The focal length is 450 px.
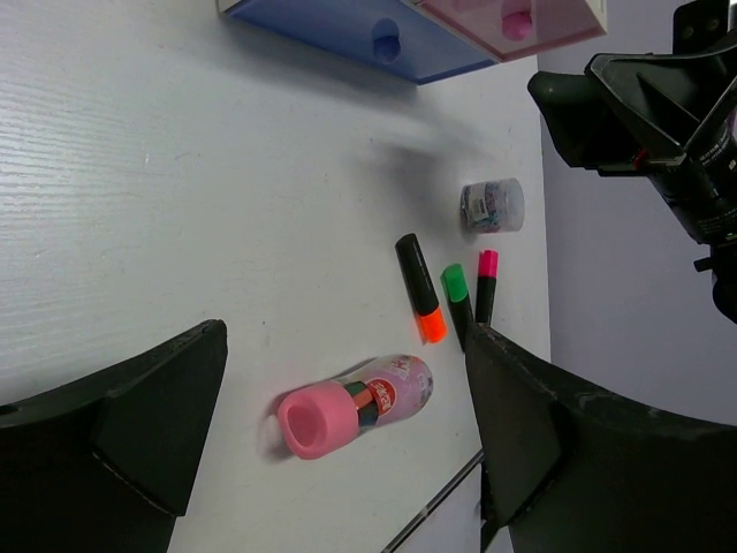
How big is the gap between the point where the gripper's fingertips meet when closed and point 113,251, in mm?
125

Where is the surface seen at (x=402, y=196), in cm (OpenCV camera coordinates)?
(3.8, -7.6, 40.7)

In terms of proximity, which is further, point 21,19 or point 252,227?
point 252,227

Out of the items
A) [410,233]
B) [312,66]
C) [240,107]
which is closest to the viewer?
[240,107]

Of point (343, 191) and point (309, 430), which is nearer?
point (309, 430)

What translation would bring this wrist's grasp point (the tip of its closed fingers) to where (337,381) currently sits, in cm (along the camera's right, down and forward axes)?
(-0.9, 4.8, 14.2)

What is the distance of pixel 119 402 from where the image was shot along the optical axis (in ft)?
0.280

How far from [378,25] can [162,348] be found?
26.1cm

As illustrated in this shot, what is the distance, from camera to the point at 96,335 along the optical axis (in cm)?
20.0

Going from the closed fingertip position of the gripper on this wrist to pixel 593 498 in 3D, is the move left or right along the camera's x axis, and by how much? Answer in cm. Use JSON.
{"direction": "right", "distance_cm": 4.0}

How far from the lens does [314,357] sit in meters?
0.314

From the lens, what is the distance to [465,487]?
505 mm

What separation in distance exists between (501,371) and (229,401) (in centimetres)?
18.9

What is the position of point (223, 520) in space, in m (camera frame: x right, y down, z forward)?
(-0.076, 0.134, 0.252)

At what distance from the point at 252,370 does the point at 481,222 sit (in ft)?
1.069

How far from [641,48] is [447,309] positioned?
59.1cm

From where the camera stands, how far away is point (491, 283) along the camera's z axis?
538 millimetres

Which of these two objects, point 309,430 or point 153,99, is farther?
point 309,430

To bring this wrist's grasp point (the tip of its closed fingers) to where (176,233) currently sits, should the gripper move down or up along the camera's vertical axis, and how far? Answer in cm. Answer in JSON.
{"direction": "up", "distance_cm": 4.1}

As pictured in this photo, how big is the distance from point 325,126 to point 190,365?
0.245m

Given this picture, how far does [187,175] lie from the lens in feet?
0.775

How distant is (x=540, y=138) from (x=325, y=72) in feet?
1.834

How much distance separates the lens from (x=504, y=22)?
29.7 centimetres

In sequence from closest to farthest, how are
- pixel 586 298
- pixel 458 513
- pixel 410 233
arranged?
pixel 410 233
pixel 458 513
pixel 586 298

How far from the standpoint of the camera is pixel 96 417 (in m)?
0.078

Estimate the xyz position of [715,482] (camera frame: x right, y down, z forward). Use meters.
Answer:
(0.037, 0.021, 0.047)

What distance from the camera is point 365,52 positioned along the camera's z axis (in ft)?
1.104
